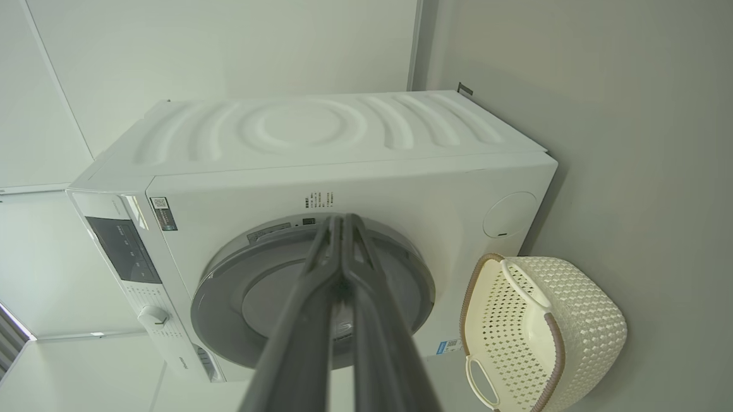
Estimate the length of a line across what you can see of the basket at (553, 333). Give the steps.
Physical size ≈ 30.7 cm
Edge pixels: (460, 333), (627, 333)
Apparent size = 627 - 460 = 167 px
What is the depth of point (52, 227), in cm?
110.7
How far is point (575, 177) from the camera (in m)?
0.531
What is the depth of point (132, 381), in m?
1.269
